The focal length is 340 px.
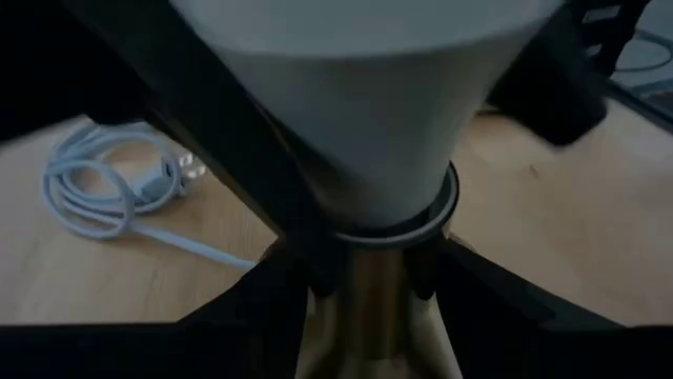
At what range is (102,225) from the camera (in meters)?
0.20

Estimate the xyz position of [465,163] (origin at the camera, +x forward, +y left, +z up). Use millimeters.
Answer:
(206, -76, 18)

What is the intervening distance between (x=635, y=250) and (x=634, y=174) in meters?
0.06

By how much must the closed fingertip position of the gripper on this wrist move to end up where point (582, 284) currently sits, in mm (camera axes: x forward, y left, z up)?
(34, -93, -20)

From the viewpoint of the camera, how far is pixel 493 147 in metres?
0.21

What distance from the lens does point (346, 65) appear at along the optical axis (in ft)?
0.14

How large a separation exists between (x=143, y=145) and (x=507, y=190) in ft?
0.80

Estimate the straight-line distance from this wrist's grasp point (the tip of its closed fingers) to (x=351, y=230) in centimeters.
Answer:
3.9

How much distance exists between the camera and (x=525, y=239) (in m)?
0.16

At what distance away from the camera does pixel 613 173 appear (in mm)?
188

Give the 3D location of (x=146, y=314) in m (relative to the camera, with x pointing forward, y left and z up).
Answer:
(0.154, 0.088, -0.055)

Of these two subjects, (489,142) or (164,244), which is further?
(489,142)

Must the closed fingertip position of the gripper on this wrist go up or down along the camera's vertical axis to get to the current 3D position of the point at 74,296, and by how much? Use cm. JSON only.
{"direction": "down", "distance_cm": 3.2}

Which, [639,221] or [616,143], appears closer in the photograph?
[639,221]

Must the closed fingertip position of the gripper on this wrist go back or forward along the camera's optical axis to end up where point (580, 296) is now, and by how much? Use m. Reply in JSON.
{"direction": "forward", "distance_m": 0.030}

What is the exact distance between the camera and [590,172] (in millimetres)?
190

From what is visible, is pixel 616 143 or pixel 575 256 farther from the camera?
pixel 616 143

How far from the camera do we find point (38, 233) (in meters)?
0.20

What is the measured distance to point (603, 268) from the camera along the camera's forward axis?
148 mm

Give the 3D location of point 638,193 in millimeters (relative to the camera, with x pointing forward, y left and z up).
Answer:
(175, -156, 0)

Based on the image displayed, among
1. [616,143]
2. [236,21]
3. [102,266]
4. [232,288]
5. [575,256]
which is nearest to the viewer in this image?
[236,21]

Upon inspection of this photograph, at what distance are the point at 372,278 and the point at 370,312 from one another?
0.048ft

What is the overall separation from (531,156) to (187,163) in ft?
0.71

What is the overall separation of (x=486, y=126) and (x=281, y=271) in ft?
0.66

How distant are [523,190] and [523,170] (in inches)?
0.67

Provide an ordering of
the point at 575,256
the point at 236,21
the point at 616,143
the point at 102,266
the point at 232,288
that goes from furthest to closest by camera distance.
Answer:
the point at 616,143 > the point at 102,266 > the point at 575,256 > the point at 232,288 > the point at 236,21

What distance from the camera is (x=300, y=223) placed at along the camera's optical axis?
6.0 centimetres
